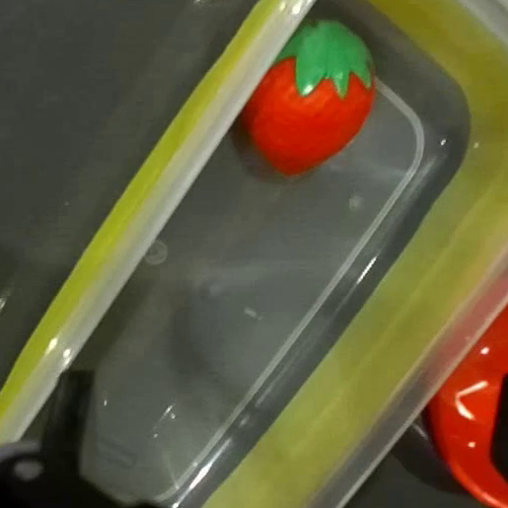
52 mm wide hole, the red toy strawberry pass or not
Return a boolean.
Answer:
True
Find the distance between the red toy strawberry and the camera.
Answer:
249 mm
